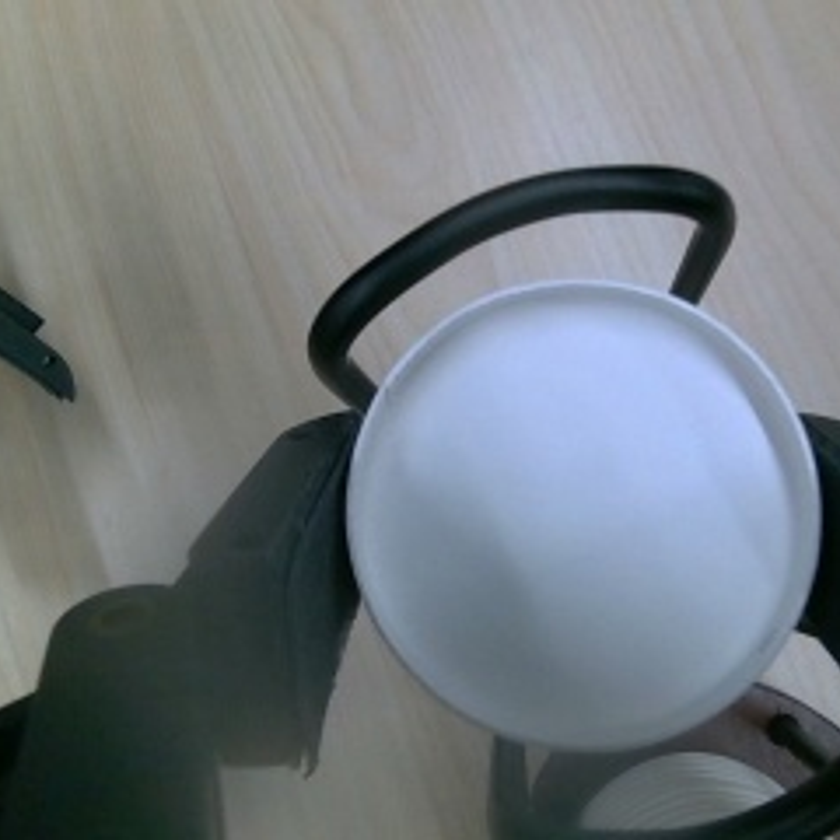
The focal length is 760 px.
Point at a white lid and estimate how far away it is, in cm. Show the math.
Location: (582, 481)
Opposite edges: (348, 516), (817, 516)
Apparent size = 817 − 348 = 469 px
True size ≈ 5.0 cm
Distance = focal length × true size / apparent size = 760 × 5.0 / 469 = 8.1 cm
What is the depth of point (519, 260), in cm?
23.8
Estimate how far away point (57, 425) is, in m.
0.237
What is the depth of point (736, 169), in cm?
23.9
